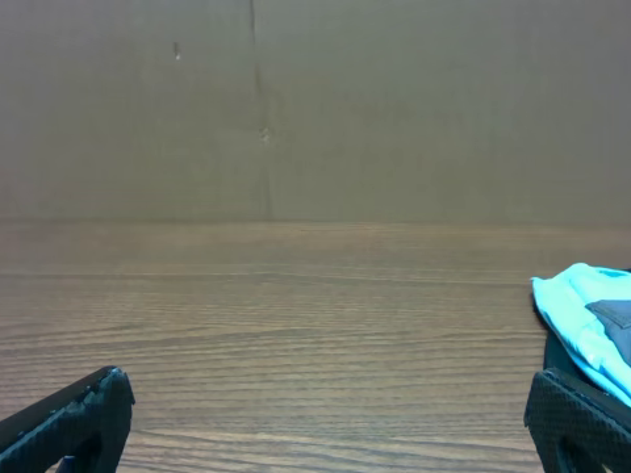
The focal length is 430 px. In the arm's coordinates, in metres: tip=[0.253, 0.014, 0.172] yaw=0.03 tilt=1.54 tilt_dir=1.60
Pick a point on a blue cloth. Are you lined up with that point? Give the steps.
Blue cloth: pixel (588, 284)
Where the gripper would land if lowered vertically: below the picture
Gap right in the picture ~ 0.267 m
Gap up in the picture ~ 0.305 m
Picture right, in the arm's axes = (cos(yaw), sin(yaw)) = (cos(0.03), sin(0.03)) = (1.000, 0.030)
Picture up, in the arm's axes = (-sin(yaw), cos(yaw)) = (-0.030, 1.000)
Move = gap right * picture right + gap up * picture up = 0.267 * (1.000, 0.030) + 0.305 * (-0.030, 1.000) = (0.258, 0.313) m
New position = tip + move = (0.253, 0.014) + (0.258, 0.313) = (0.511, 0.327) m
Distance to move = sqrt(0.258**2 + 0.313**2) = 0.406 m
Lined up (within 0.02 m)? 0.406 >= 0.02, so no
